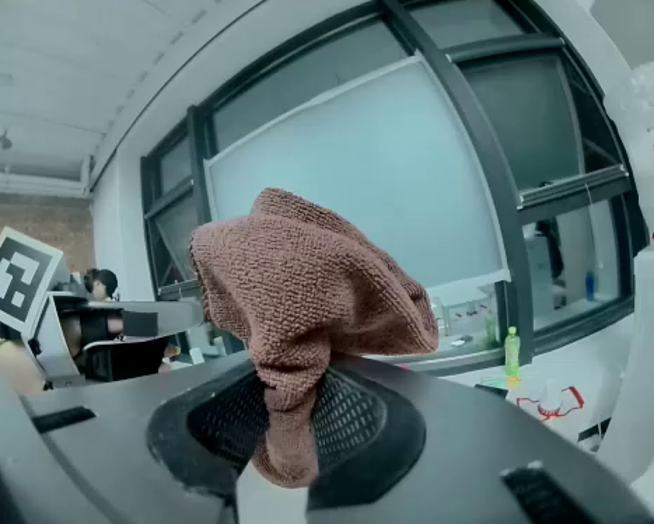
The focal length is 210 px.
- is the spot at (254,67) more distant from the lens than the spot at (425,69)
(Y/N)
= Y
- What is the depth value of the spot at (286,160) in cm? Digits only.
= 116.4
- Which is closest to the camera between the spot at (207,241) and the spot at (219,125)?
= spot at (207,241)
